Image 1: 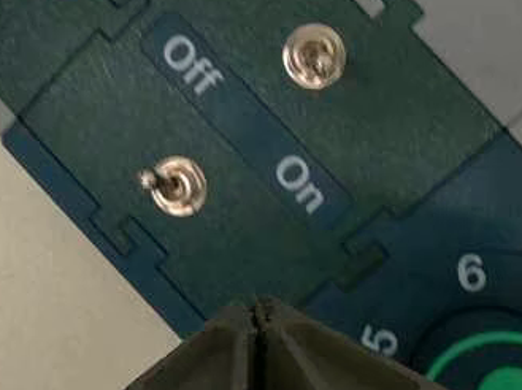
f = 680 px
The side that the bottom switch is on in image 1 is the left.
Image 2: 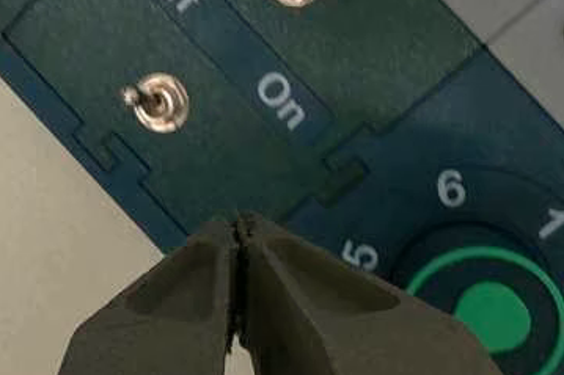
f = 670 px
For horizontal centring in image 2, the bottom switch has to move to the right.
